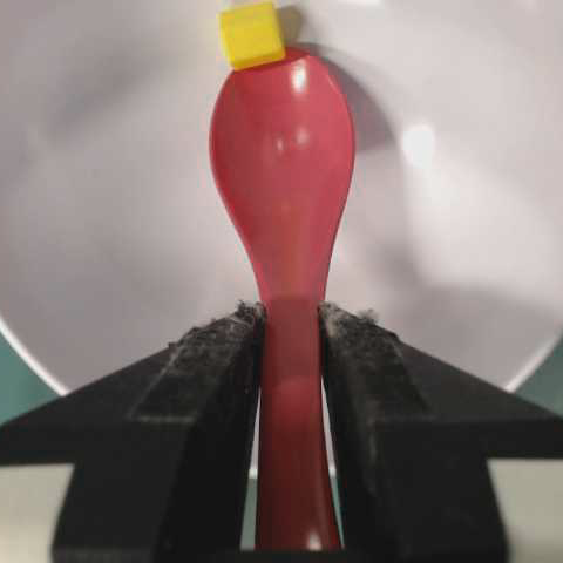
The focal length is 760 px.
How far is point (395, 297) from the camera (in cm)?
20.2
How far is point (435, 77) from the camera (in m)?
0.191
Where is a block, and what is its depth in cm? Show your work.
Pixel: (252, 33)
Edge pixels: (220, 41), (280, 28)
Apparent size = sqrt((280 - 220)**2 + (41 - 28)**2) = 61 px
True size ~ 1.5 cm
Depth = focal length * true size / apparent size = 760 * 1.5 / 61 = 18.7 cm
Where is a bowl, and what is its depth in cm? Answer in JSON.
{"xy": [497, 176], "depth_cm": 18.4}
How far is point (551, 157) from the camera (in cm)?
16.8
